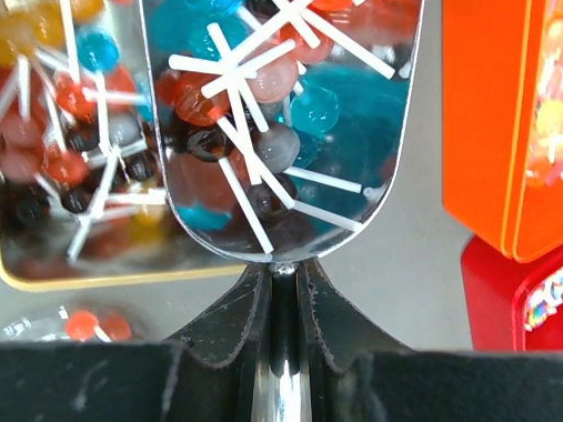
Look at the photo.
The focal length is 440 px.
The spot at 121,18 has a depth from the camera of 0.159 m.
Behind the spot at 519,114, at a greater camera distance, sits the spot at 494,187, by 0.036 m.
From the viewpoint of this photo, the spot at 278,39 is 0.117 m away.
